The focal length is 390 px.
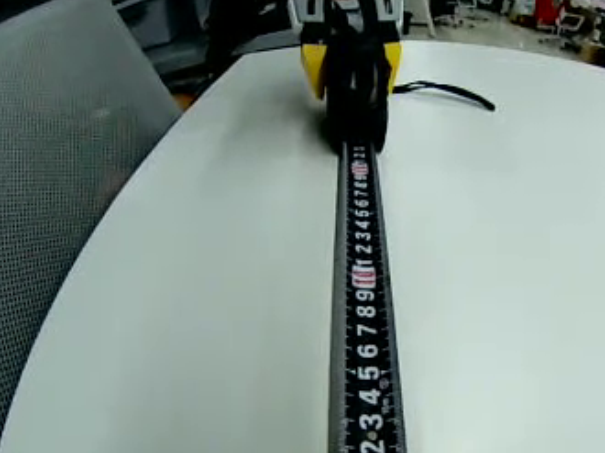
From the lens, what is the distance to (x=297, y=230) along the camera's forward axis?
226 mm

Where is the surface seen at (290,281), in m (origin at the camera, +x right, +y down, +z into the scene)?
(-0.006, 0.027, 0.195)

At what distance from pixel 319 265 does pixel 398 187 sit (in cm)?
8.4

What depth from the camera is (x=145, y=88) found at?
39.2 cm

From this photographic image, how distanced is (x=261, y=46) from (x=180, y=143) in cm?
82.5

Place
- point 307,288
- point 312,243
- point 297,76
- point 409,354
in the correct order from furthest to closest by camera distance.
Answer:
point 297,76
point 312,243
point 307,288
point 409,354

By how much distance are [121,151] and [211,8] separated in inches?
35.37

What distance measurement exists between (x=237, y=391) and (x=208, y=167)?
20.1 centimetres

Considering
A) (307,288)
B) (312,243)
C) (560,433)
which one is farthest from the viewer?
(312,243)

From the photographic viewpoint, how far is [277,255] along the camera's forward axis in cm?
21.2

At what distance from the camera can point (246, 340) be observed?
6.73 inches

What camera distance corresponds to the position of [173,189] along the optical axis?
28.9cm

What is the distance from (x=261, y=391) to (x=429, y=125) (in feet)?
0.87

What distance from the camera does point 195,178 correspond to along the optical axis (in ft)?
0.97

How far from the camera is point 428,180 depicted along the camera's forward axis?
0.821 feet

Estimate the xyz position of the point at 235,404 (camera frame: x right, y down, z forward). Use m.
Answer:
(-0.030, 0.071, 0.146)

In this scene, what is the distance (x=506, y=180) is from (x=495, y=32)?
4.82 metres

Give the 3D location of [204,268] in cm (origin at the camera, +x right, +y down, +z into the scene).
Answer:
(-5.6, 2.2, 21.4)

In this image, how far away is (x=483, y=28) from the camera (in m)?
4.03

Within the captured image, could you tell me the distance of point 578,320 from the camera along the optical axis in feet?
0.48

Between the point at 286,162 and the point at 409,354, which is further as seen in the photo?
the point at 286,162

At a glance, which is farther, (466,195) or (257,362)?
(466,195)

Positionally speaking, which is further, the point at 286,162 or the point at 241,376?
the point at 286,162
